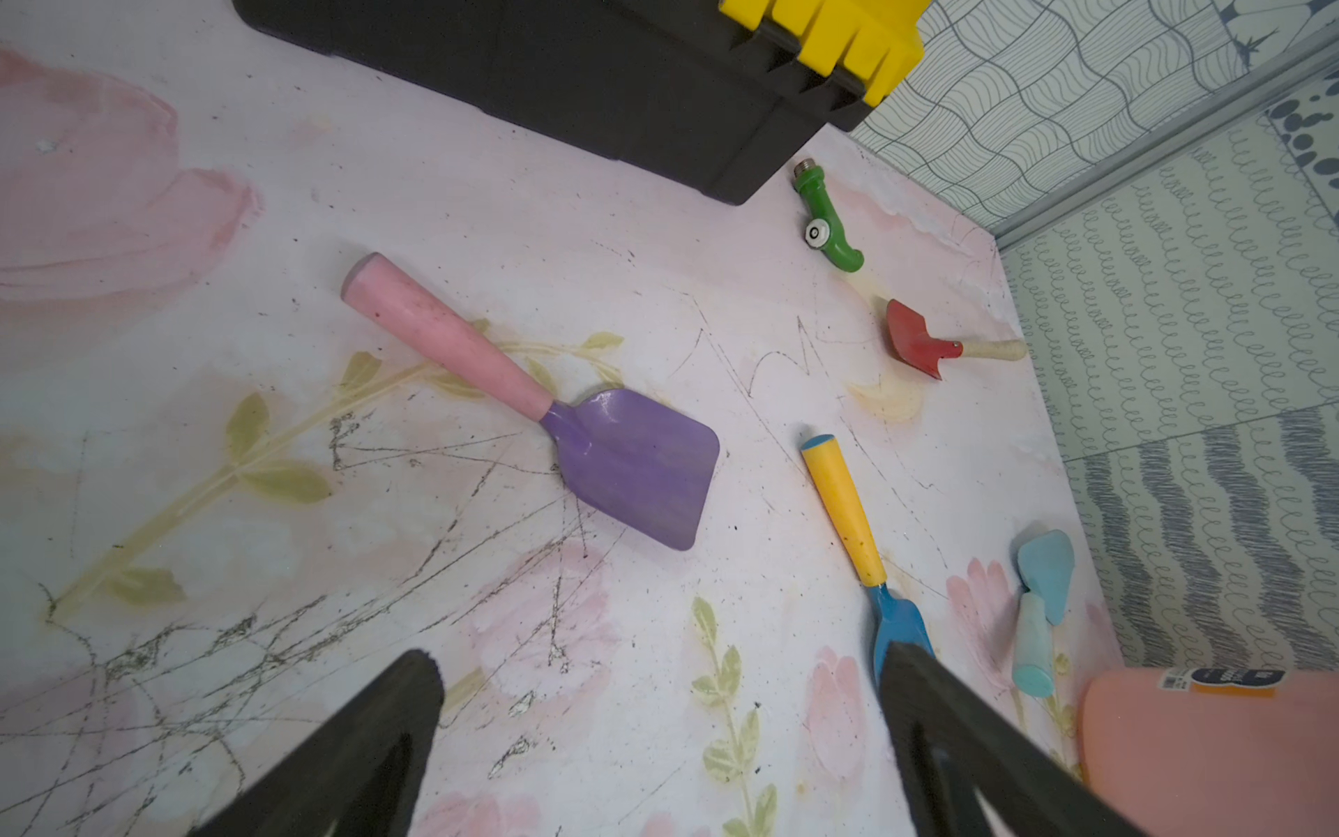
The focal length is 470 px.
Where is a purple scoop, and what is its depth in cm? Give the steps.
Pixel: (639, 455)
Edge pixels: (543, 417), (706, 495)
Apparent size = √((706 − 543)² + (495 − 417)²) = 181 px
Physical size ≈ 9.9 cm
Depth = focal length × physical size / apparent size = 470 × 9.9 / 181 = 25.7 cm
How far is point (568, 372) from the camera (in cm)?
27.2
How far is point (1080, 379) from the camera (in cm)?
64.9
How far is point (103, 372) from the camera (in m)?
0.17
